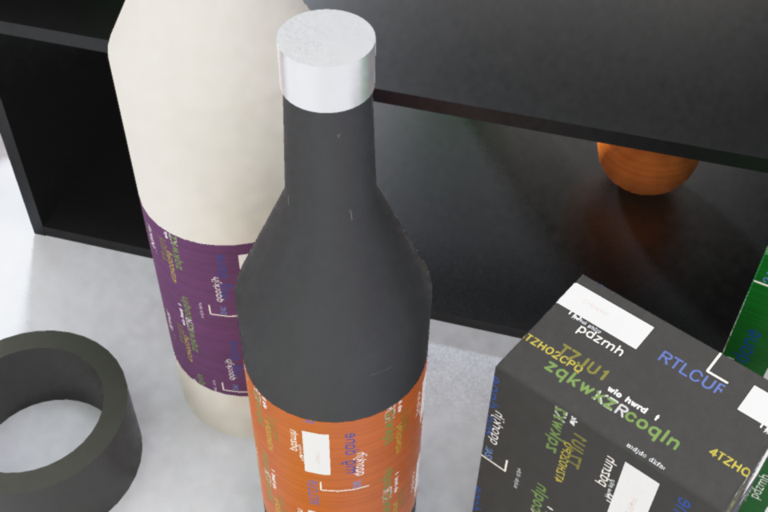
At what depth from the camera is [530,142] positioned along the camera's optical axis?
724mm

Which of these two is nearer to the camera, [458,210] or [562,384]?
[562,384]

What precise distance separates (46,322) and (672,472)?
0.40 metres

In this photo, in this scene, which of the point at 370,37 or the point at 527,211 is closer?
the point at 370,37

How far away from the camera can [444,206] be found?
678mm

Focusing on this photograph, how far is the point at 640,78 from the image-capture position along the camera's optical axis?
1.685 feet

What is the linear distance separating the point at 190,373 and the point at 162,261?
84mm

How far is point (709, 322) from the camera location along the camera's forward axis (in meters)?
0.61

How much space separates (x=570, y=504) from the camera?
0.42 metres

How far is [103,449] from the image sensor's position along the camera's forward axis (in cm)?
50.1

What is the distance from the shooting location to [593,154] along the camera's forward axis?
716 millimetres

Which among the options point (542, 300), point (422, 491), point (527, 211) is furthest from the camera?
point (527, 211)

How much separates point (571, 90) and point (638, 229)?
0.19m

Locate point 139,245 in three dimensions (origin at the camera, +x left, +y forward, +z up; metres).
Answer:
(0.156, 0.649, 0.007)

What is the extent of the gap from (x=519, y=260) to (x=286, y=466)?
0.27 meters

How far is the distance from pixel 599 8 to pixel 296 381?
29.7 cm

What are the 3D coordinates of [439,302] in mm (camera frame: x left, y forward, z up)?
(-34, 621, -28)

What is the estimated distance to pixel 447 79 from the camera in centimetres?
51.1

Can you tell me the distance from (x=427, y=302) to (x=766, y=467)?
0.21 metres

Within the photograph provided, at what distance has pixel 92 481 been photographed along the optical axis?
504 mm

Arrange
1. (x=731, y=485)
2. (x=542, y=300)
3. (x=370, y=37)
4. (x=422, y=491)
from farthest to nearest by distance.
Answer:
(x=542, y=300) > (x=422, y=491) > (x=731, y=485) > (x=370, y=37)

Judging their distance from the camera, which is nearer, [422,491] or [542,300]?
[422,491]

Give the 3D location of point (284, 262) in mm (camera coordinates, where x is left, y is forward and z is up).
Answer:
(35, 356, -2)
